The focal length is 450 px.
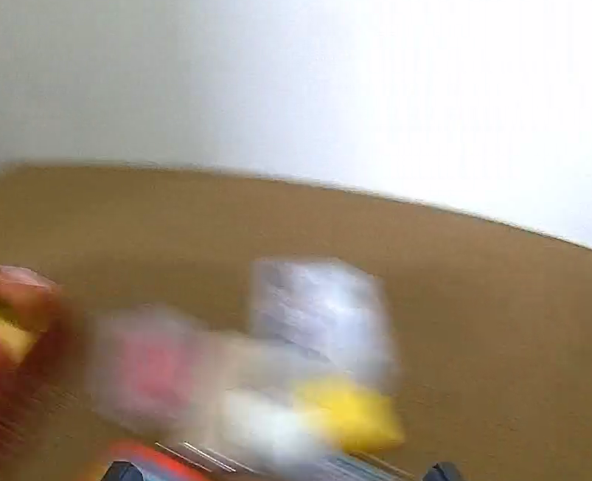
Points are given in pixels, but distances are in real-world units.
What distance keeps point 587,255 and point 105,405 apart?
1.550 ft

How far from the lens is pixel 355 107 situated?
480 millimetres

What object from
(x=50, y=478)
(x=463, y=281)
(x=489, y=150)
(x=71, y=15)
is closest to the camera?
(x=50, y=478)

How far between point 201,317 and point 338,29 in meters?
0.327

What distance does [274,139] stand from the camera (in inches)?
21.00

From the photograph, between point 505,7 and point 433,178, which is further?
point 433,178

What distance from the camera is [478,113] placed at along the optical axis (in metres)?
0.432

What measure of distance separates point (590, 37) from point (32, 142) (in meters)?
0.791

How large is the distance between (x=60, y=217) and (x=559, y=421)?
513 mm

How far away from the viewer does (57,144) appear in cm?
65.6

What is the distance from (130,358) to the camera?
0.244 metres

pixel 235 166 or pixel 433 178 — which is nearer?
pixel 433 178

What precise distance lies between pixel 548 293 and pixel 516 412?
15.4cm

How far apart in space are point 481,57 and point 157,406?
419mm

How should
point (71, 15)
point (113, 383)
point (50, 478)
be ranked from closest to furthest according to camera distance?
point (50, 478) < point (113, 383) < point (71, 15)

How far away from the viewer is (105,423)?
0.752 ft

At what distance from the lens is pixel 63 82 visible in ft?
1.932

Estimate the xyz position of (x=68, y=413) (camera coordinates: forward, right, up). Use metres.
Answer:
(0.233, -0.138, -0.098)

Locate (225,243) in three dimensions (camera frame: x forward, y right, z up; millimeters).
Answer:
(401, -62, -2)

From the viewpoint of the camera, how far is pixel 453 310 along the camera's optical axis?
0.325 meters

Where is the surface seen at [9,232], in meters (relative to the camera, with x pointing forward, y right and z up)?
(0.445, -0.325, 0.027)

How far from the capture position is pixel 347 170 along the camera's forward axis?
1.712ft

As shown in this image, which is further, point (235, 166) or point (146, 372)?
point (235, 166)
